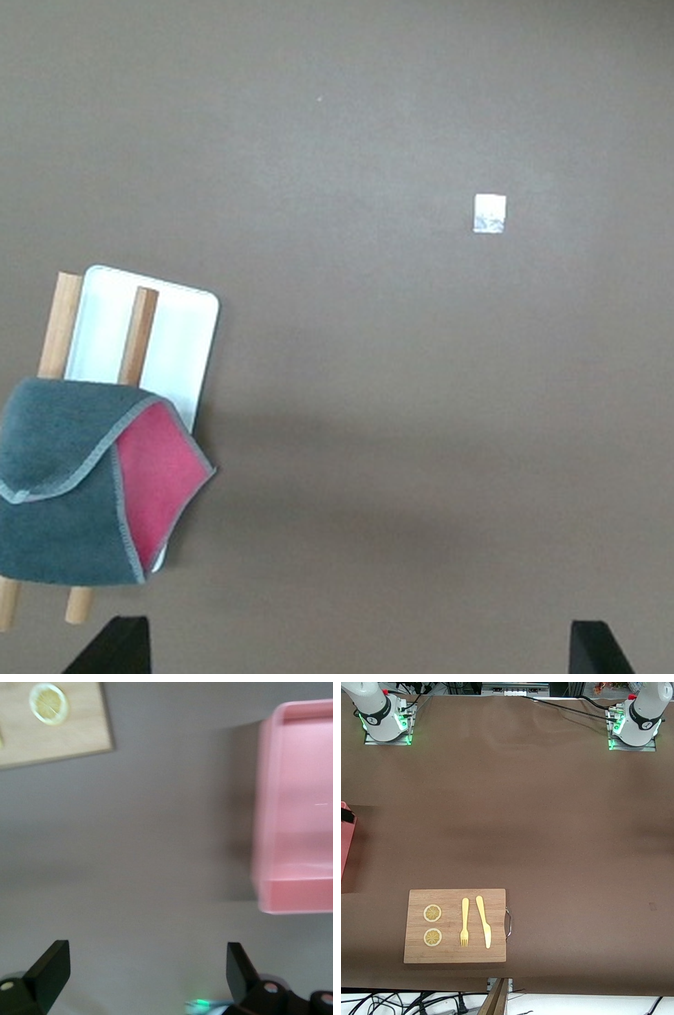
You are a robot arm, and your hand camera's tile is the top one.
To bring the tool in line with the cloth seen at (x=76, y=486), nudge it left.
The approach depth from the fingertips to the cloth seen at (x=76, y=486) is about 11 in.
